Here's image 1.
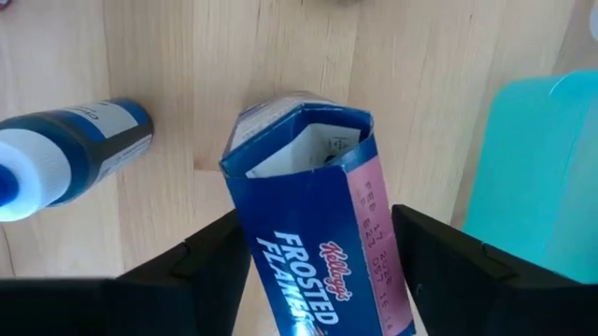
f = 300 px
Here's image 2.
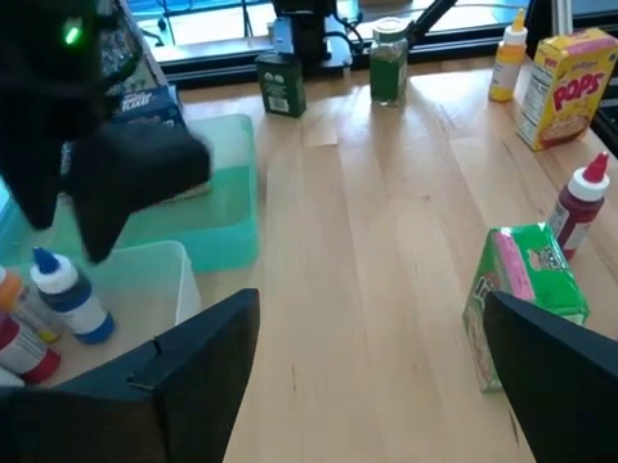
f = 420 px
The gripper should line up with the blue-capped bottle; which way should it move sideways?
Left
